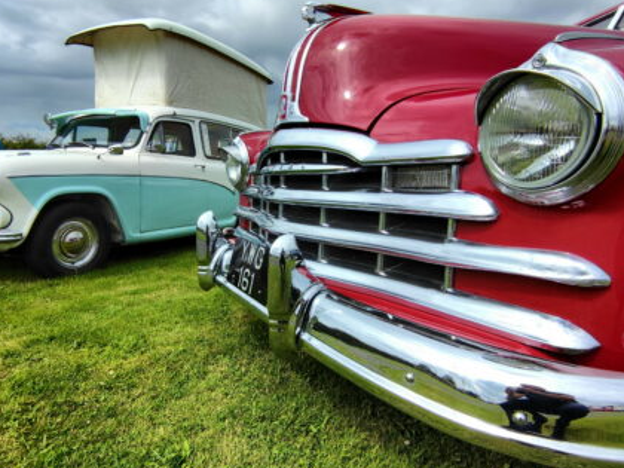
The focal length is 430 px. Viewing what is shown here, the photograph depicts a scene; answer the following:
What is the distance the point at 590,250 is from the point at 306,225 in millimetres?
999

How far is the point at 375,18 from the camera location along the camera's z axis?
6.28 ft

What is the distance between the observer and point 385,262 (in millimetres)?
1529

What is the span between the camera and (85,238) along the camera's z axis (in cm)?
374

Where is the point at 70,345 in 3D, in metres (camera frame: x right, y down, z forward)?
(-1.29, 0.60, 2.23)

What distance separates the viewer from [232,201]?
16.5ft

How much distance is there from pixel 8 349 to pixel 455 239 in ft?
7.41

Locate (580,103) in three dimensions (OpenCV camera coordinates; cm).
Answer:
(58, -29, 97)

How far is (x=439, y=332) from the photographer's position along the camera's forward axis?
3.88 ft

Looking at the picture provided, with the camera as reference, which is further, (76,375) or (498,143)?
(76,375)

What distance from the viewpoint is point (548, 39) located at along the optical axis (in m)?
1.92

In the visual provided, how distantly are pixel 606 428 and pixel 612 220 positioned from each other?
0.44 m

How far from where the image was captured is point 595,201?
3.34 ft

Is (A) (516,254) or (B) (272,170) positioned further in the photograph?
(B) (272,170)

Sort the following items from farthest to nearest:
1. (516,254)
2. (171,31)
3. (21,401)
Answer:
(171,31) > (21,401) > (516,254)

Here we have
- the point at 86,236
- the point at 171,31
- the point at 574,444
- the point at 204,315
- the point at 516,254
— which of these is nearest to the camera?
the point at 574,444

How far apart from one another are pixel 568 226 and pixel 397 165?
516mm

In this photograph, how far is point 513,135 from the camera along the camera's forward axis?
1.10 m

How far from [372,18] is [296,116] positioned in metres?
0.56

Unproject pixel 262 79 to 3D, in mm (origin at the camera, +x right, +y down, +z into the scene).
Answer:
(-881, -2702, 7411)

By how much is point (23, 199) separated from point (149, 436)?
2.59 meters

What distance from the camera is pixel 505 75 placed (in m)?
1.05
